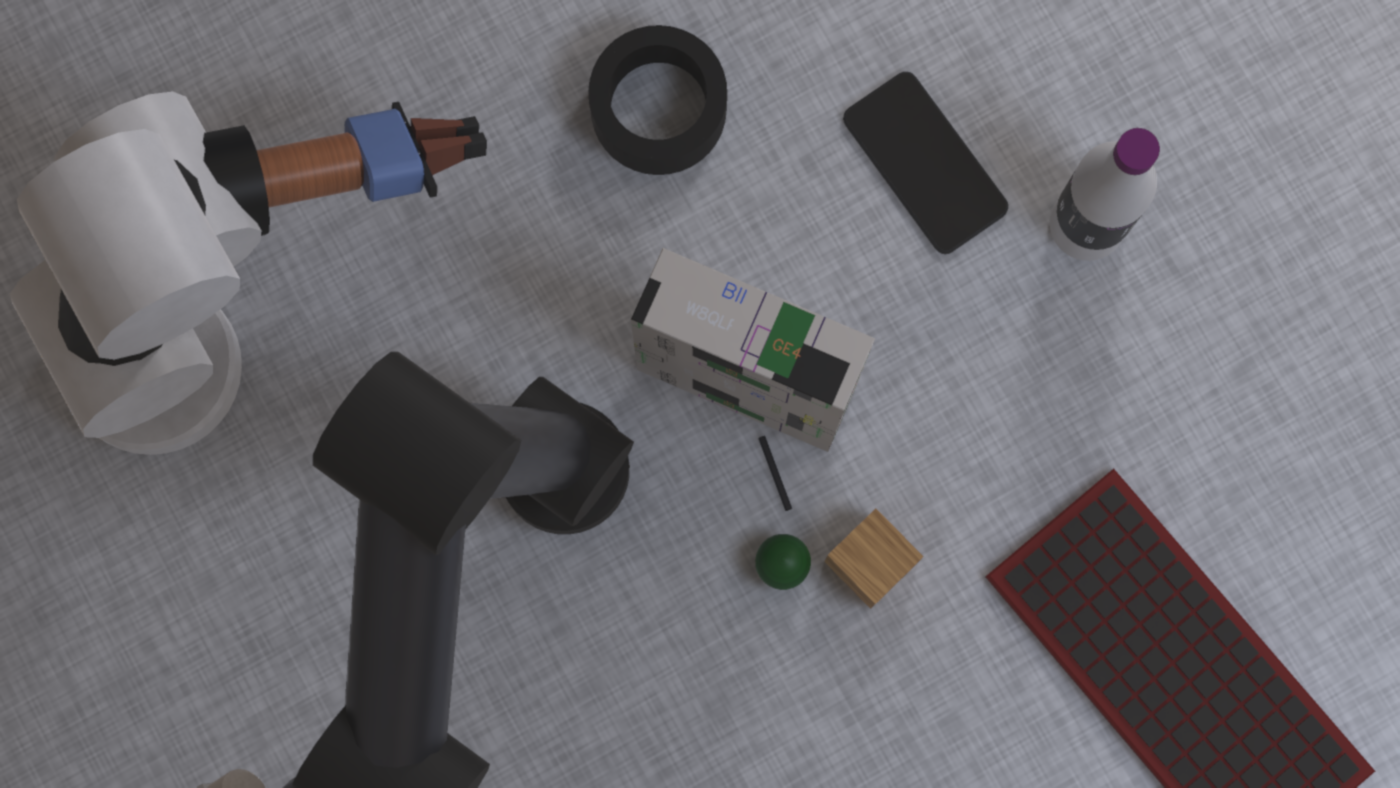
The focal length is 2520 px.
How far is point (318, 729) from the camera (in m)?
1.922
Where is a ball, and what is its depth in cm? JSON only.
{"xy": [783, 561], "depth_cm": 190.0}
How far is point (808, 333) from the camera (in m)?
1.758
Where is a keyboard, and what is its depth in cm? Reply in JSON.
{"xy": [1168, 653], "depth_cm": 191.6}
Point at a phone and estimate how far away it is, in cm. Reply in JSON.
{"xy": [925, 162], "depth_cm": 198.6}
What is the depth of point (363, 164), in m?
1.814
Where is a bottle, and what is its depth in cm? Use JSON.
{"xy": [1106, 196], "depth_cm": 182.4}
